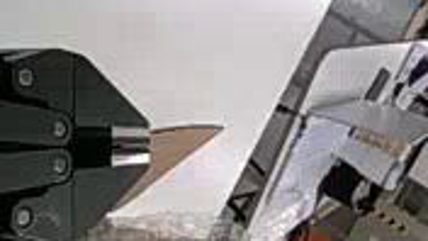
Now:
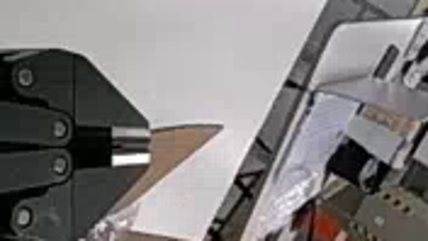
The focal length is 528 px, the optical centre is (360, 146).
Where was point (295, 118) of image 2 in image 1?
[287, 140]
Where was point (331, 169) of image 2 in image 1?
[324, 190]
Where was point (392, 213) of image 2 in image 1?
[387, 232]
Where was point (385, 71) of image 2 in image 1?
[377, 94]
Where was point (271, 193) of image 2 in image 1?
[264, 215]
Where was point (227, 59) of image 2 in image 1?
[220, 90]
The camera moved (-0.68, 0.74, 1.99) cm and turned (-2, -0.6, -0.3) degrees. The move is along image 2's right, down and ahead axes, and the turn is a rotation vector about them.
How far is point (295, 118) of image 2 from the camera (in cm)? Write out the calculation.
Same point in image 1: (287, 140)
Lens distortion: small
With the camera's turn undone = (287, 140) rotated by (2, 0.6, 0.3) degrees = (293, 121)
Disparity in y = 121 − 118 = 3 px, too small to triangulate
Depth by eye ≈ 108.2 cm
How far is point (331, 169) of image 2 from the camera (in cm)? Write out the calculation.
Same point in image 1: (324, 190)
Lens distortion: small
With the camera's turn undone = (324, 190) rotated by (2, 0.6, 0.3) degrees = (329, 171)
Disparity in x = 329 − 331 = -2 px, too small to triangulate
Depth by eye ≈ 164.3 cm
